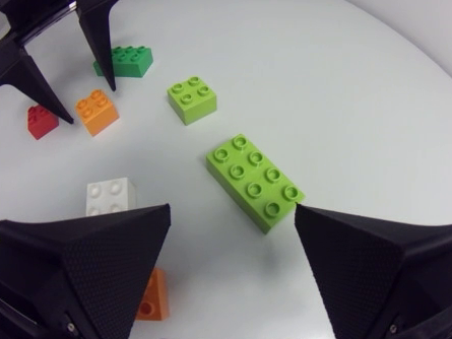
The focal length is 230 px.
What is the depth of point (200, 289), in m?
0.122
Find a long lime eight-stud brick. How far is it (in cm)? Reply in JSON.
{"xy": [255, 181], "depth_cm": 14.5}
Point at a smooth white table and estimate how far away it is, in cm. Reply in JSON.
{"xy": [377, 102], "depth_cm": 22.5}
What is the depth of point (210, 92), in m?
0.186
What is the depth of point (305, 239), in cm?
10.5
